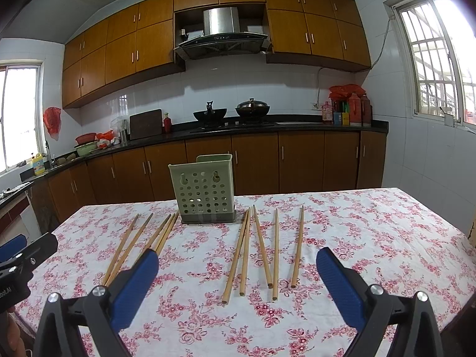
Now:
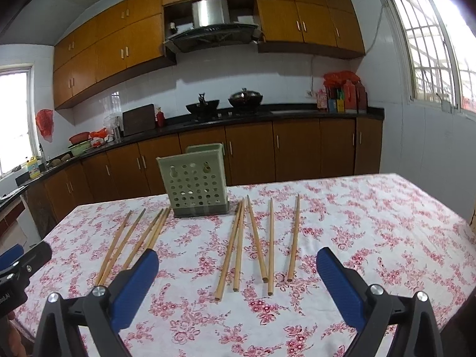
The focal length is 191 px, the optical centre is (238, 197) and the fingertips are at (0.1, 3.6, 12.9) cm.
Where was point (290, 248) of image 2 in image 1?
[294, 257]
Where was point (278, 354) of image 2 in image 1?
[281, 354]
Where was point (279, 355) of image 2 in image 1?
[282, 356]
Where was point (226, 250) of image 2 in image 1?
[232, 257]
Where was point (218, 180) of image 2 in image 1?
[227, 189]
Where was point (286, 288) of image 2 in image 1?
[289, 294]
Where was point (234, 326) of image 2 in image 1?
[240, 328]
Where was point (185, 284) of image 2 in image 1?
[192, 287]
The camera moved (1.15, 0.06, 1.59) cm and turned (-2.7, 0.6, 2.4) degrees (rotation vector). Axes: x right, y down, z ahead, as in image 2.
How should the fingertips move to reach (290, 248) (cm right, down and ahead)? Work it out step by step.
Match in image 1: (294, 257)
Lens distortion: small
With the camera's turn undone = (294, 257) rotated by (2.7, -0.6, -2.4) degrees = (293, 245)
Disparity in x = 293 − 290 = 3 px, too small to triangulate
Estimated depth ≈ 29.8 cm
Right of the camera ≈ 8.7 cm
Down from the camera ≈ 8.4 cm
From the fingertips = (right, down, depth) − fingertips = (8.7, 8.4, 29.8) − (0.1, 3.6, 12.9) = (8.6, 4.8, 16.9) cm
Between the fingers? no
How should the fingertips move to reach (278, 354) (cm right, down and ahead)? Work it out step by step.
Match in image 1: (281, 354)
Lens distortion: too large to triangulate
Estimated depth ≈ 14.8 cm
Right of the camera ≈ 4.2 cm
Down from the camera ≈ 16.5 cm
From the fingertips = (right, down, depth) − fingertips = (4.2, 16.5, 14.8) − (0.1, 3.6, 12.9) = (4.1, 12.9, 1.9) cm
Between the fingers? no
